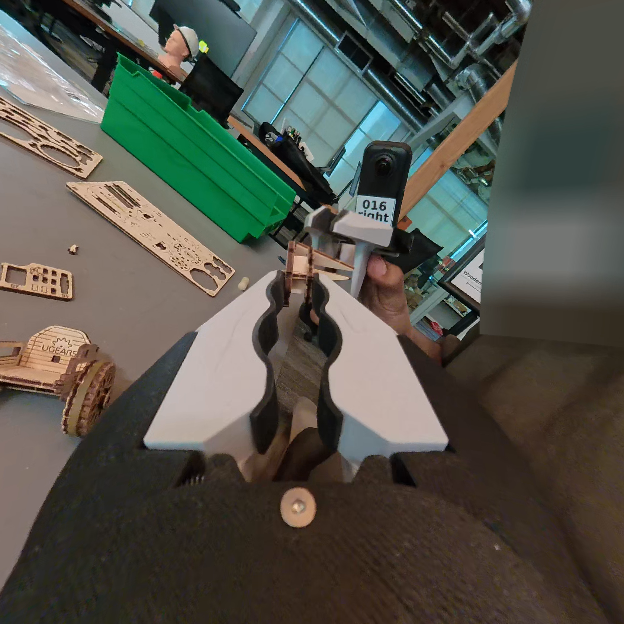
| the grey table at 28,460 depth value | 4.9 in |
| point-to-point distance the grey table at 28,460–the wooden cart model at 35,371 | 1.5 in |
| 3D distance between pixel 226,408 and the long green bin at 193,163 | 18.2 in |
